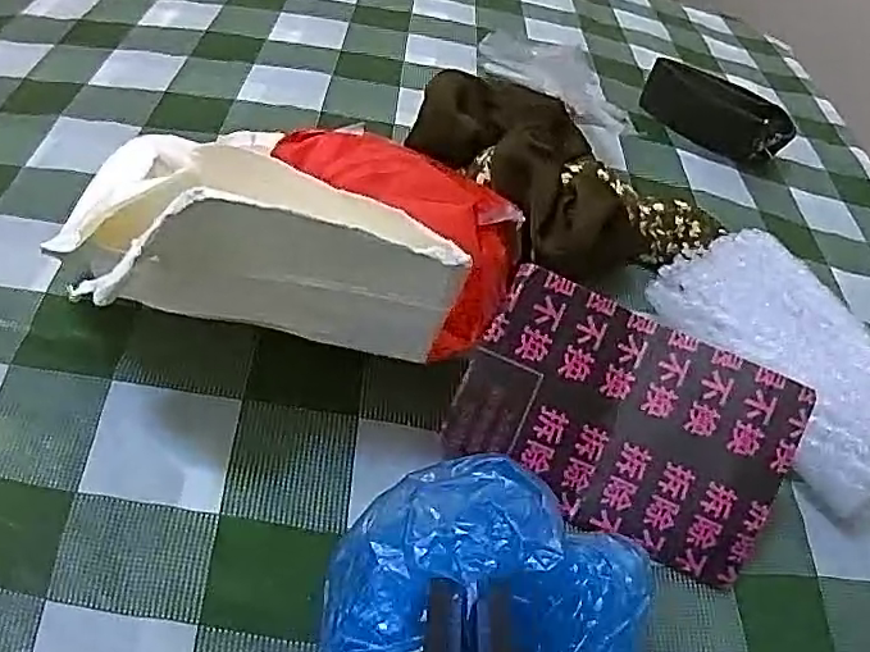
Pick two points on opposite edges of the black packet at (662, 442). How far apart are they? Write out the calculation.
Physical span ≈ 7.7 cm
Edges: (469, 353), (776, 495)
Span in pixels = √((776 - 469)² + (495 - 353)²) = 338 px
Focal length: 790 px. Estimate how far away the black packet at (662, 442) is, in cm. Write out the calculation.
Distance from the camera = focal length × physical span / span in pixels = 790 × 7.7 / 338 = 18.0 cm
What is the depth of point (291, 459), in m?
0.174
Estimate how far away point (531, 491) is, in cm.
13.5
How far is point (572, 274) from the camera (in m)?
0.222
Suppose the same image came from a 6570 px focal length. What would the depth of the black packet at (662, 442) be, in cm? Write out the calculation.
Distance from the camera = focal length × physical span / span in pixels = 6570 × 7.7 / 338 = 149.7 cm
